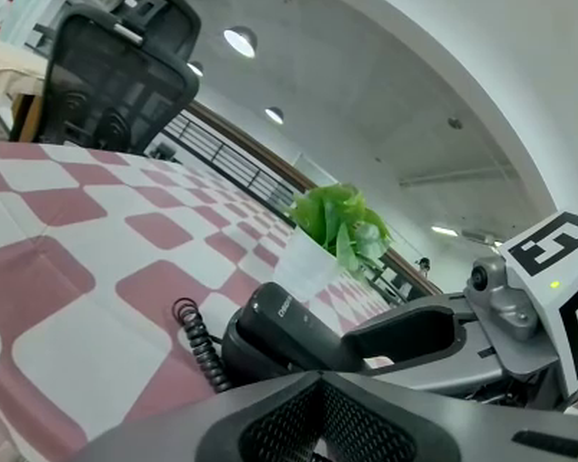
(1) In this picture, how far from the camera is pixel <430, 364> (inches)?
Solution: 3.5 inches
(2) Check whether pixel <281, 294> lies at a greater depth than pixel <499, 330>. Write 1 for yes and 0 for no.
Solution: 1
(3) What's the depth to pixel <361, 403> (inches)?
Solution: 2.3 inches
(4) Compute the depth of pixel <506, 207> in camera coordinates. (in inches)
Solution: 105.9 inches
